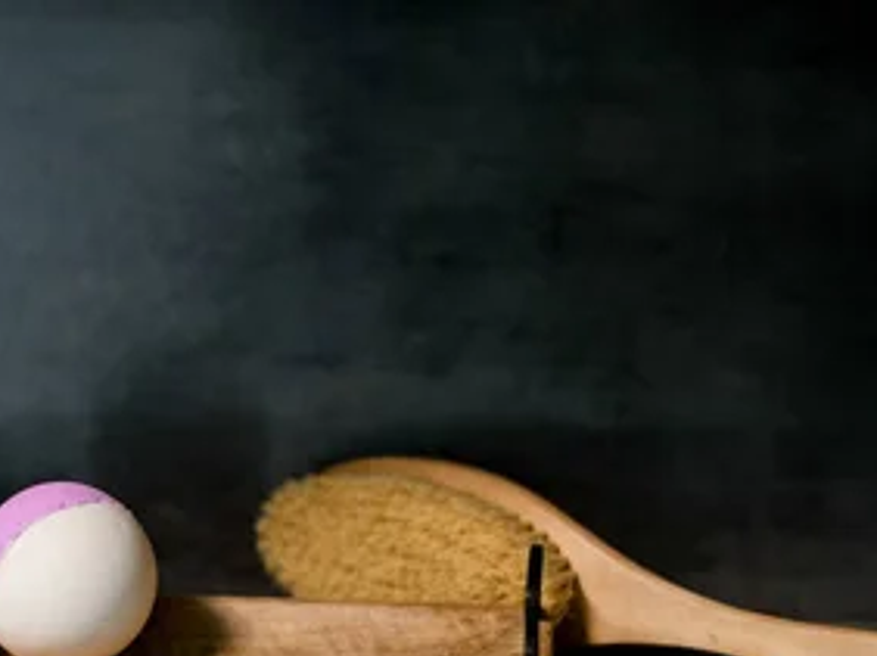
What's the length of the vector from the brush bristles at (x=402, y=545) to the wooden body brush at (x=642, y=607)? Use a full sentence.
The straight-line distance between the brush bristles at (x=402, y=545) and the wooden body brush at (x=642, y=607) is 9 centimeters.
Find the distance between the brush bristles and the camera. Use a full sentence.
The brush bristles is at a depth of 132 centimeters.
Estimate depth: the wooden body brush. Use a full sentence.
In camera coordinates, the wooden body brush has a depth of 131 centimeters.
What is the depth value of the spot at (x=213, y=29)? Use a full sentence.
In camera coordinates, the spot at (x=213, y=29) has a depth of 137 centimeters.
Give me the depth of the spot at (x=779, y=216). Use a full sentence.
The spot at (x=779, y=216) is at a depth of 139 centimeters.
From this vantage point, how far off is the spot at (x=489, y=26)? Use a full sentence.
The z-distance from the camera to the spot at (x=489, y=26) is 137 centimeters.
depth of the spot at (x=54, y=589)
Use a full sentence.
The distance between the lens and the spot at (x=54, y=589) is 121 centimeters.
